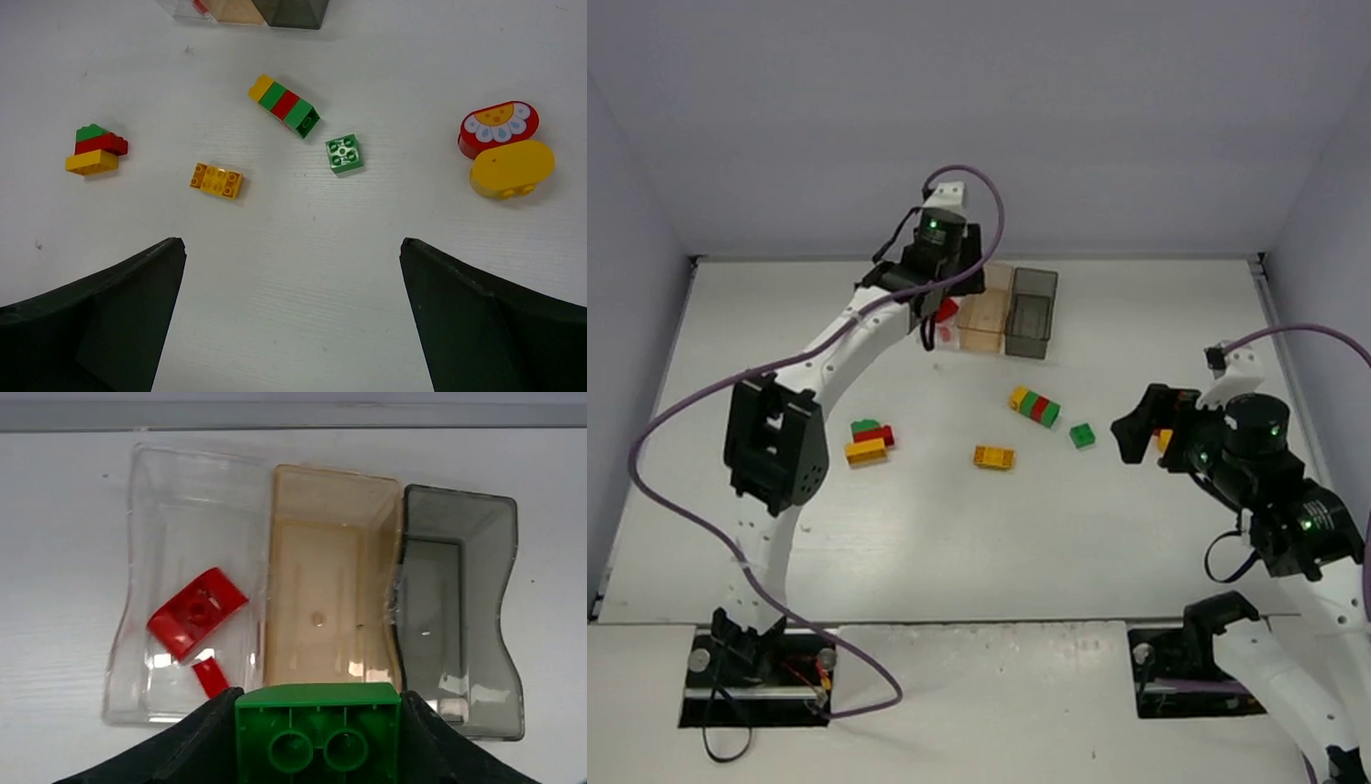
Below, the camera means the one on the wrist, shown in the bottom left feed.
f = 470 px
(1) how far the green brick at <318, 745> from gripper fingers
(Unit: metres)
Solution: 0.030
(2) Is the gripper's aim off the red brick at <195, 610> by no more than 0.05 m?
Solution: no
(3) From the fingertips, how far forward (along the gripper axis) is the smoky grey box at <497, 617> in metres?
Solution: 0.169
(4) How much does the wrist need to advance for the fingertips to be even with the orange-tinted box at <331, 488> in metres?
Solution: 0.179
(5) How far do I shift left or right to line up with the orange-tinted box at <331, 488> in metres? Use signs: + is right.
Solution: 0.004
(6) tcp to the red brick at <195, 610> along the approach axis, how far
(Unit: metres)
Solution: 0.123
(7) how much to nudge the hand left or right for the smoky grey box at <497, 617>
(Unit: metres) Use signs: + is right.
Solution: 0.135
